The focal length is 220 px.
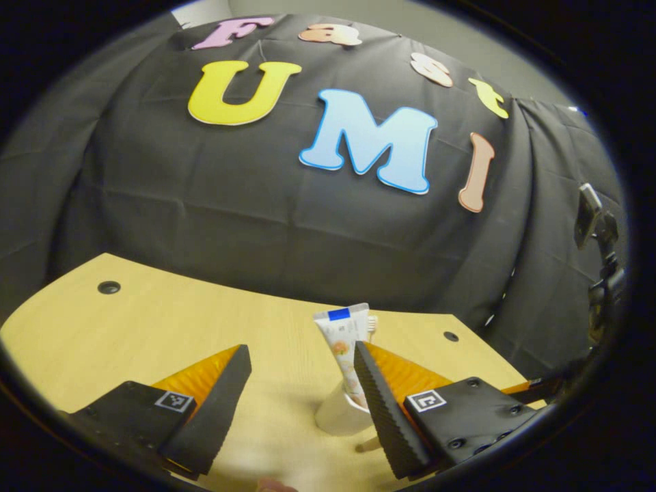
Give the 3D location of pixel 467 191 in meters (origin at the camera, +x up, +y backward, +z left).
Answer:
(0.215, -0.630, -0.491)

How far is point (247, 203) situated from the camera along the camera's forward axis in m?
0.582

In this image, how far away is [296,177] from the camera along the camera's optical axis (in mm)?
598

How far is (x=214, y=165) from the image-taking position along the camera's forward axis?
535mm

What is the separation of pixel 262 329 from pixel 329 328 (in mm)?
274

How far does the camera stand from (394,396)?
7.3 cm

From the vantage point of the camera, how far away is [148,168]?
0.476m

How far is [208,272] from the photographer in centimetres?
59.5

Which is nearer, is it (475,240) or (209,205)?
(209,205)

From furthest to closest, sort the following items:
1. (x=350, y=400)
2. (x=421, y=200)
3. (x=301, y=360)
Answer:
(x=421, y=200) > (x=301, y=360) > (x=350, y=400)

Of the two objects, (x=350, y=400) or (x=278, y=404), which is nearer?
(x=350, y=400)

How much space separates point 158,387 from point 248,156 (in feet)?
2.088

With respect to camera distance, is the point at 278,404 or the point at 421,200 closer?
the point at 278,404

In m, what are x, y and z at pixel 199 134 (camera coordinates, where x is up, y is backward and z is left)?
(0.393, -0.499, 0.375)

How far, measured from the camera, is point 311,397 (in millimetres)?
250

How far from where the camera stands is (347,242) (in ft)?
2.211

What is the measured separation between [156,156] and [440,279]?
1.107 metres

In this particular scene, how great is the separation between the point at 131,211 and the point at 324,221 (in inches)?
25.20

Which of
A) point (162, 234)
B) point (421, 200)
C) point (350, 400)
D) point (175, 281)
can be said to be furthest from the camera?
point (421, 200)

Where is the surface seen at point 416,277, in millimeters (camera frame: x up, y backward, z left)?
(-126, -751, -327)

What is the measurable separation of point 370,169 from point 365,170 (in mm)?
19

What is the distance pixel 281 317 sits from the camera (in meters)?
0.461

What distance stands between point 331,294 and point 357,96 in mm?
766
